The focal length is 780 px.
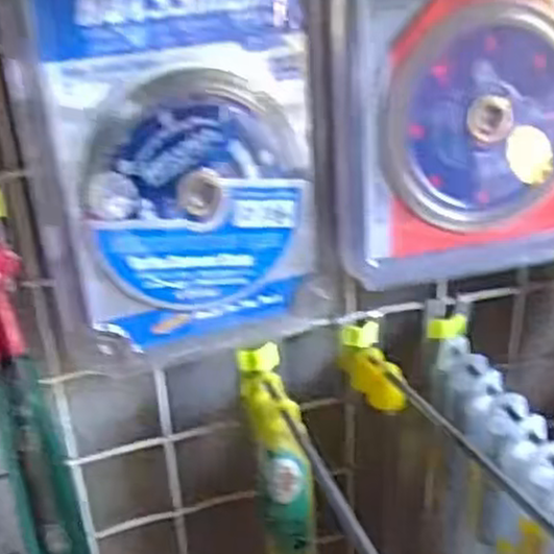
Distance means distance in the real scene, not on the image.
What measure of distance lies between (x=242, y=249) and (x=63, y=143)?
0.306 ft

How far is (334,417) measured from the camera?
45.5 centimetres

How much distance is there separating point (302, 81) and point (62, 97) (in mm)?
107

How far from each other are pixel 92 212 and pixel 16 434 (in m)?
0.102

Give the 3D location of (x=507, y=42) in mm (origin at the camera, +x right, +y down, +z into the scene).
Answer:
(104, -105, 368)

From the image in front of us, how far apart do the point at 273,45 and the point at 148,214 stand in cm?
9.2

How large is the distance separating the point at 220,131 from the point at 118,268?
0.076 m

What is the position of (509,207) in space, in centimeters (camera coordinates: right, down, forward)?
(11.6, -3.4, 39.5)

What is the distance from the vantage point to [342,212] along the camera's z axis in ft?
1.254

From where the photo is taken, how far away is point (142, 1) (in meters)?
0.327

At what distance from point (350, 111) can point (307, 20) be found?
0.043 metres

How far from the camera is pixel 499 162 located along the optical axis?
1.262 feet

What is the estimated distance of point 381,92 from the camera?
0.361m

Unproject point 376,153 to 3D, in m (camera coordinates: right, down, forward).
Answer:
(0.046, -0.056, 0.370)

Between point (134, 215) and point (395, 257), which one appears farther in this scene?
point (395, 257)

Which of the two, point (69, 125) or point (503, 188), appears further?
point (503, 188)

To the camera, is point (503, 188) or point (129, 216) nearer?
point (129, 216)

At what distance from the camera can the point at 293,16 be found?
0.354 metres

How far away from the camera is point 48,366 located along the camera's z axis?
385 mm

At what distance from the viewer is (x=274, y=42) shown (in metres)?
0.355

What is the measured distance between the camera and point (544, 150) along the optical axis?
0.388 meters
